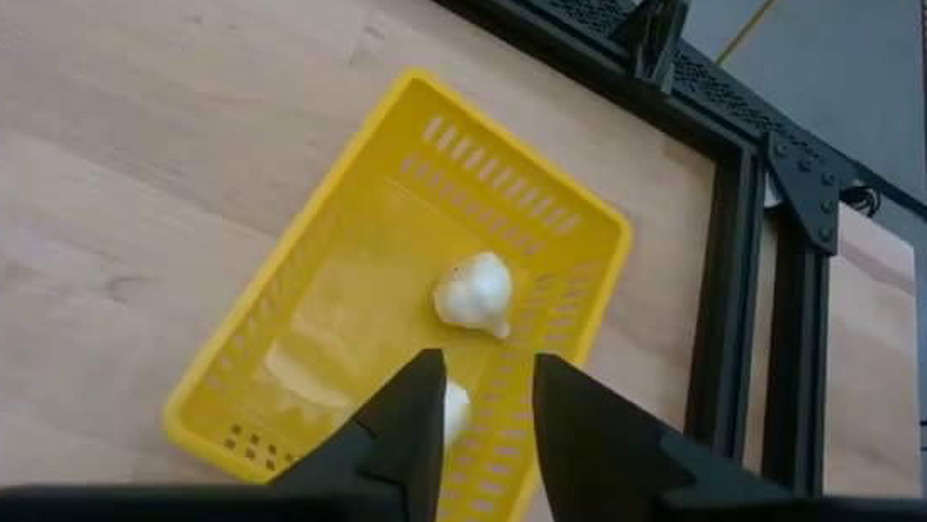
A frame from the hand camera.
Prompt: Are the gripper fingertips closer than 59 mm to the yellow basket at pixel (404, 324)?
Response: No.

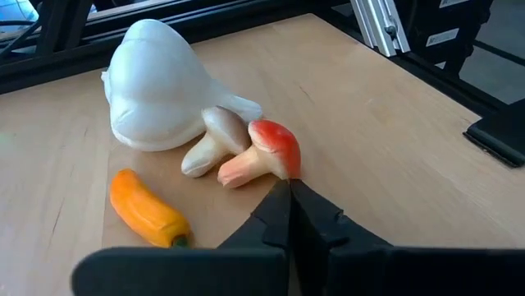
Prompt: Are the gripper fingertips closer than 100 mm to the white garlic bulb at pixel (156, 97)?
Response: Yes.

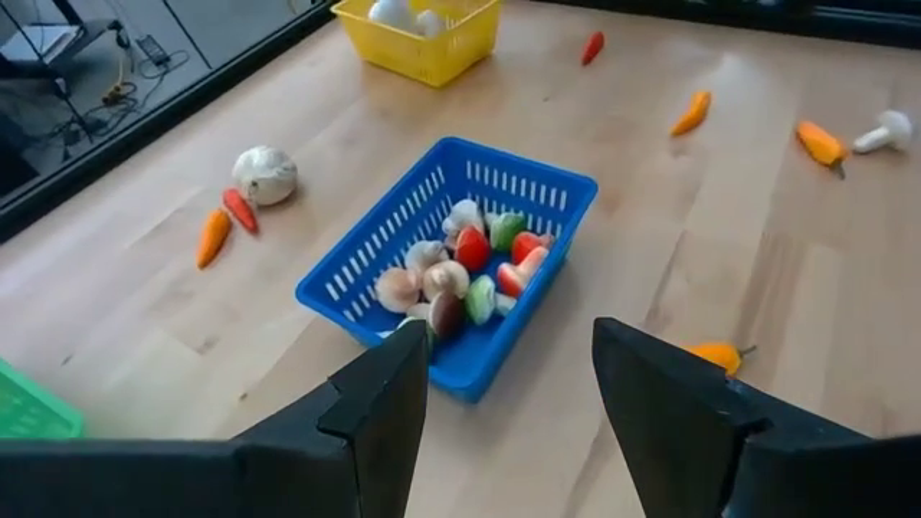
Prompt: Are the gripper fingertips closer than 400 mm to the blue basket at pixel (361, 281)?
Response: Yes.

